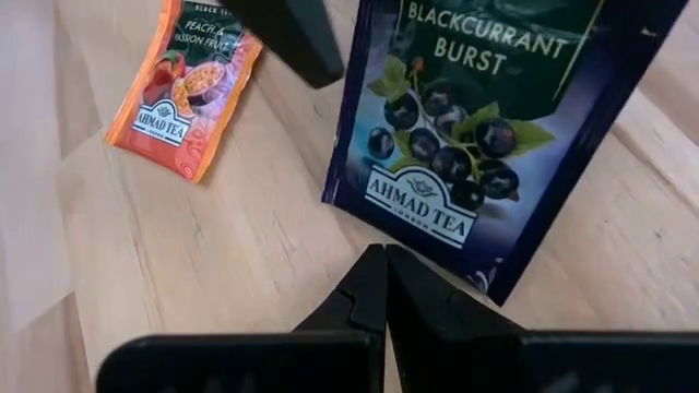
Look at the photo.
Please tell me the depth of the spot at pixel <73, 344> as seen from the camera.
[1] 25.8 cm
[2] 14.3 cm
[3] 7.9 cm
[2]
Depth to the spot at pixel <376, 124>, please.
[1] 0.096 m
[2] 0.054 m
[1]
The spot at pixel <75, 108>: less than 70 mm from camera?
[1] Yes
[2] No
[2]
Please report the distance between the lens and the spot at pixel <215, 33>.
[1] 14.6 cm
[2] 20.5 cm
[1]
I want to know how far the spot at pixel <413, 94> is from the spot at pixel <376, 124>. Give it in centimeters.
1.4 cm
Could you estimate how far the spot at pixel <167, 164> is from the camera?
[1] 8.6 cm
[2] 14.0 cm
[2]
